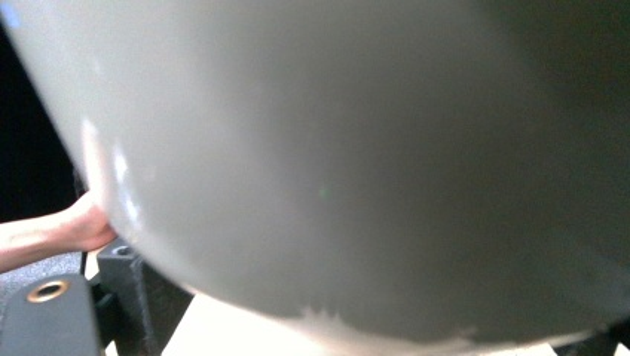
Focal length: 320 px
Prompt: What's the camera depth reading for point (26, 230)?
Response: 352 millimetres

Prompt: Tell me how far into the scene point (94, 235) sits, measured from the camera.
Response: 379 millimetres

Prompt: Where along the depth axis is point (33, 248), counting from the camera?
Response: 352 millimetres

